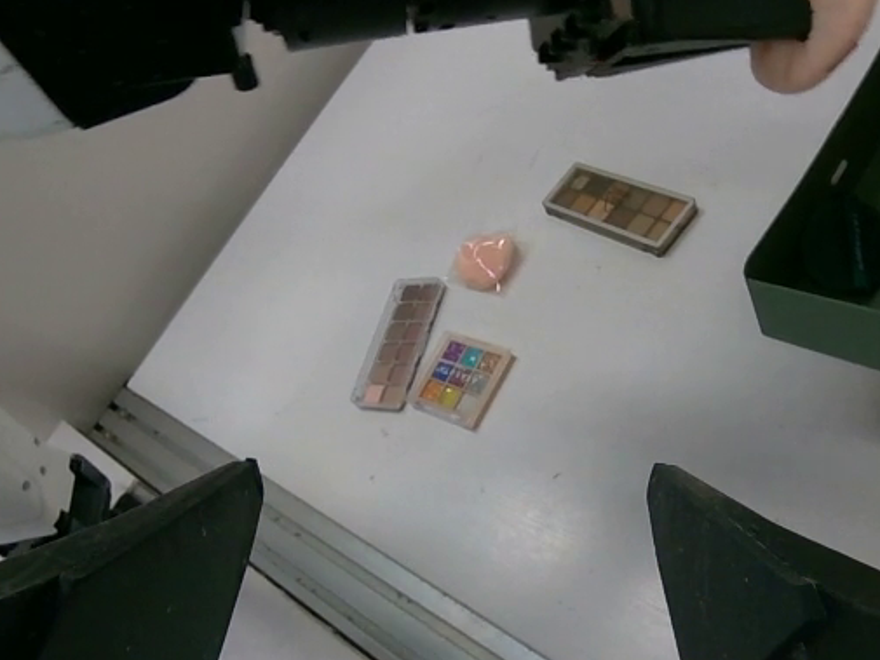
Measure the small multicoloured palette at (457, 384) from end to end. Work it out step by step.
Actual size: about 7.1 cm
Opposite edges: (440, 417), (481, 341)
Size in the image = sqrt((481 - 440)^2 + (417 - 341)^2) = 86 px
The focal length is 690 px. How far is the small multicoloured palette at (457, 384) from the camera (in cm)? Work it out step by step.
Depth = focal length * actual size / size in the image = 690 * 7.1 / 86 = 57.0 cm
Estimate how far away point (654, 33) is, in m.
0.241
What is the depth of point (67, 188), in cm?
74.6
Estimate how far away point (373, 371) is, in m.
0.608
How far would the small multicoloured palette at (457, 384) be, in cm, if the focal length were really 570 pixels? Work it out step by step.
Depth = focal length * actual size / size in the image = 570 * 7.1 / 86 = 47.1 cm
